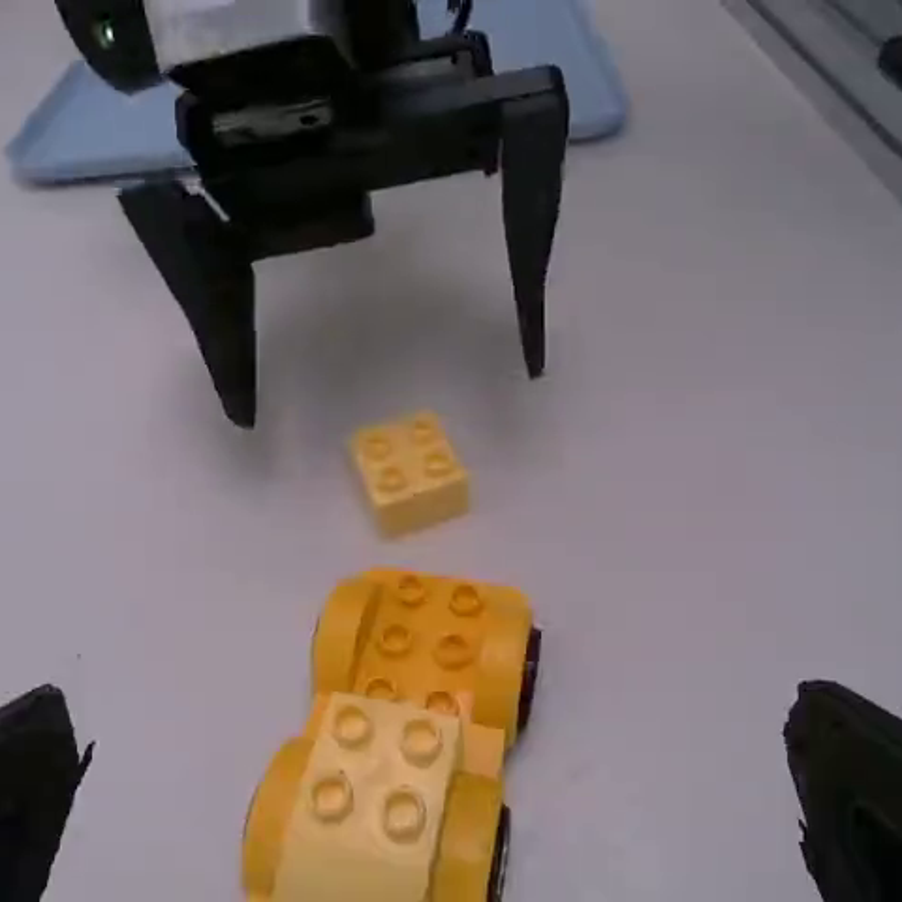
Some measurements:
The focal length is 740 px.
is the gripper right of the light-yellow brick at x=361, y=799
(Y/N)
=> Y
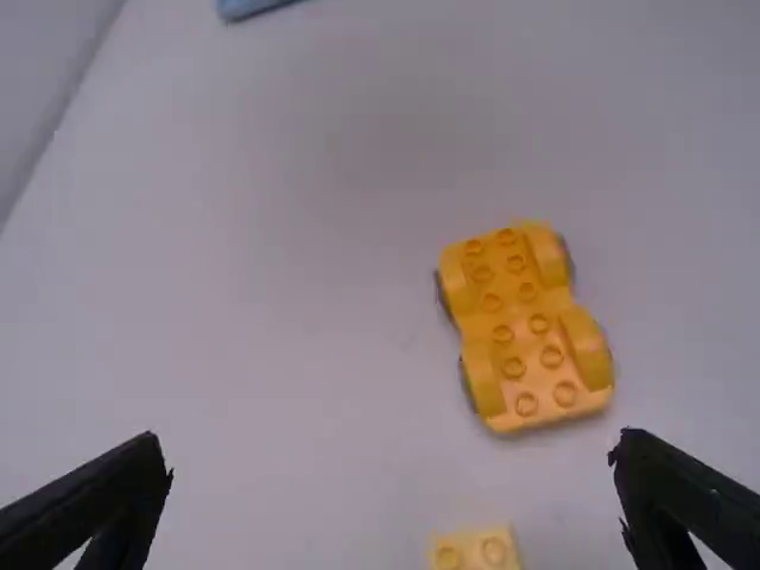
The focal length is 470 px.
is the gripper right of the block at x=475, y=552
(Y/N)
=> N
